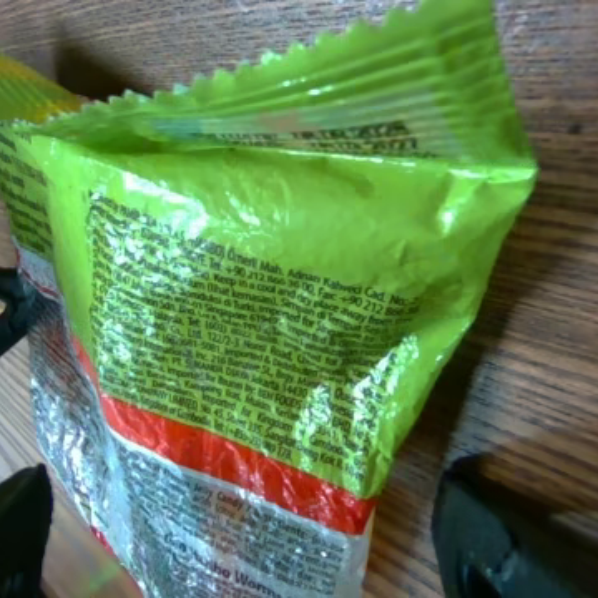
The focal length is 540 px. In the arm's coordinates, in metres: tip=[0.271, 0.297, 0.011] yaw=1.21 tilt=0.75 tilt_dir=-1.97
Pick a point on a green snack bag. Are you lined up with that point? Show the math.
Green snack bag: at (261, 213)
Where the gripper would land if it went straight down: (260, 481)
Offset right in the picture ≈ 0.001 m
Offset up in the picture ≈ 0.049 m
Picture right, in the arm's axes = (cos(yaw), sin(yaw)) = (cos(1.21), sin(1.21)) = (0.353, 0.936)
Picture up, in the arm's axes = (-sin(yaw), cos(yaw)) = (-0.936, 0.353)
Move = offset right × picture right + offset up × picture up = 0.001 × (0.353, 0.936) + 0.049 × (-0.936, 0.353) = (-0.046, 0.018) m
Goal = tip + move = (0.271, 0.297) + (-0.046, 0.018) = (0.225, 0.315) m
Length of the move = √((-0.046)² + 0.018²) = 0.049 m
Lined up (within 0.02 m)? 0.049 ≥ 0.02, so no
